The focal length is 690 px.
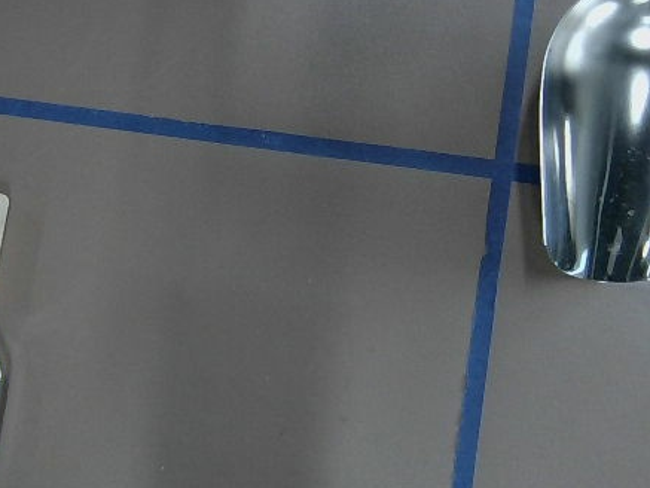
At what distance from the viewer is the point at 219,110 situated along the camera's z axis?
359mm

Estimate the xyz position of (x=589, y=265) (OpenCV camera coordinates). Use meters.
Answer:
(0.124, 0.010, 0.335)

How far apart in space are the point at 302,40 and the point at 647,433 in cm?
25.9

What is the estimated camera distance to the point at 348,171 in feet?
1.169

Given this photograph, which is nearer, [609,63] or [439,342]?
[609,63]

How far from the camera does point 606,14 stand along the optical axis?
31.7cm

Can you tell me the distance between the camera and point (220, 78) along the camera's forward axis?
360mm

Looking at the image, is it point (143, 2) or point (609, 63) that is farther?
point (143, 2)

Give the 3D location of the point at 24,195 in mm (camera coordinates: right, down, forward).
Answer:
(-162, -26, 361)

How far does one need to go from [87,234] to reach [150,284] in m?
0.044

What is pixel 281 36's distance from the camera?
35.9 cm

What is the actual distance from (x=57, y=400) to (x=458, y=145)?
247mm

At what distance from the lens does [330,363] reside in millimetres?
353

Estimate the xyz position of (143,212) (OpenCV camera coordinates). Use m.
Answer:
(-0.096, -0.017, 0.359)

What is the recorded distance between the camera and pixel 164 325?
1.169ft

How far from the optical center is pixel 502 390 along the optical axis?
0.351 meters

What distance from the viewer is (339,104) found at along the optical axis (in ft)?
1.172

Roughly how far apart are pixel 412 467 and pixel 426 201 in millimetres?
132

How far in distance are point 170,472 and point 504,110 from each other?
252 mm

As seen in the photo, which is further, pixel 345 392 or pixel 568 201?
pixel 345 392

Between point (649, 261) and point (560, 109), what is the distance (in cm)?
8.1
